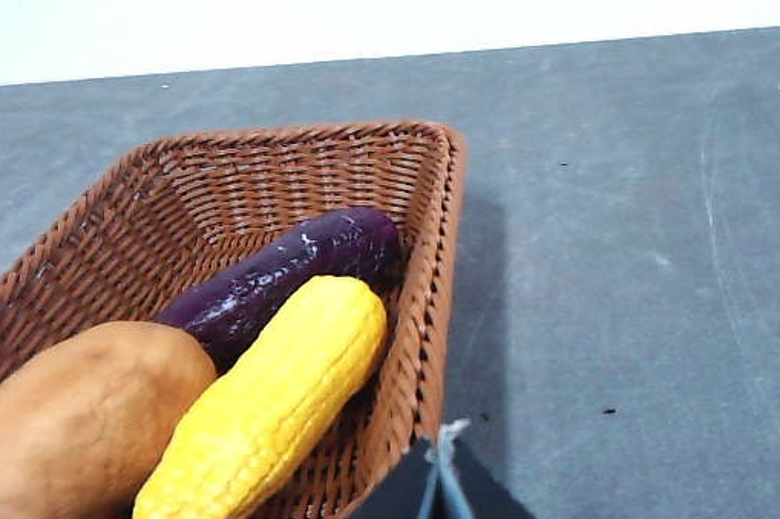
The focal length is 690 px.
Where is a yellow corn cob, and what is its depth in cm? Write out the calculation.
Position in the image: (249, 430)
Edges: (220, 378), (306, 454)
Apparent size = sqrt((306 - 220)^2 + (454 - 378)^2) = 115 px
Physical size ≈ 4.1 cm
Distance from the camera = focal length * physical size / apparent size = 690 * 4.1 / 115 = 24.6 cm
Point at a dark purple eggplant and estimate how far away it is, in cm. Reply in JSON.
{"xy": [351, 242], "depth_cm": 33.1}
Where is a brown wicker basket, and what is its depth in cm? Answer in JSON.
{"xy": [187, 204], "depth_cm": 40.8}
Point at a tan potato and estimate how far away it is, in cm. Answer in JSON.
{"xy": [58, 446], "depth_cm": 21.9}
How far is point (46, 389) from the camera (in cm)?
22.6
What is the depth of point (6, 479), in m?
0.21
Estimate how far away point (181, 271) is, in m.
0.40
